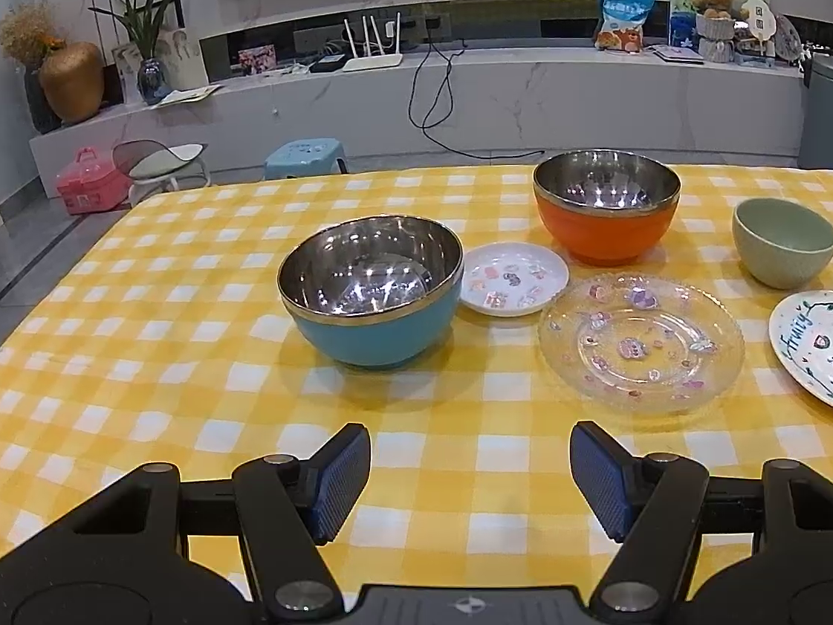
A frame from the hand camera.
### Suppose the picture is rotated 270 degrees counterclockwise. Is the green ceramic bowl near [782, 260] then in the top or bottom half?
Bottom.

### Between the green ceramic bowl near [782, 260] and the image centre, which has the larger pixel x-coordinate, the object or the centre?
The object.

